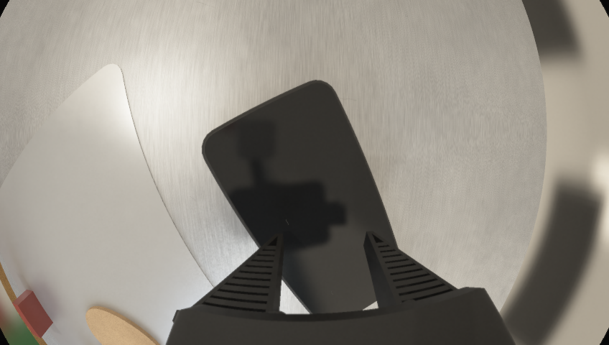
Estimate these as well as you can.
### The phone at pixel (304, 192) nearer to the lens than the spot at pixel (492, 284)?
yes

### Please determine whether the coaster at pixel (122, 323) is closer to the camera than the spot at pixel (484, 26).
yes

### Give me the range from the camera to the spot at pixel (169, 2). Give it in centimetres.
7.9 centimetres

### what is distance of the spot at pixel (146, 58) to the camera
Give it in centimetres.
8.3 centimetres

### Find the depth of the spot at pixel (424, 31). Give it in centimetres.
11.7 centimetres

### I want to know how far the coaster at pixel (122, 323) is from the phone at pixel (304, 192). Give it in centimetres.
18.3 centimetres

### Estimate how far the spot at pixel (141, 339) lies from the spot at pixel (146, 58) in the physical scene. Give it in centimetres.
20.7 centimetres

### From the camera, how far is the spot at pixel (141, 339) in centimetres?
9.9 centimetres

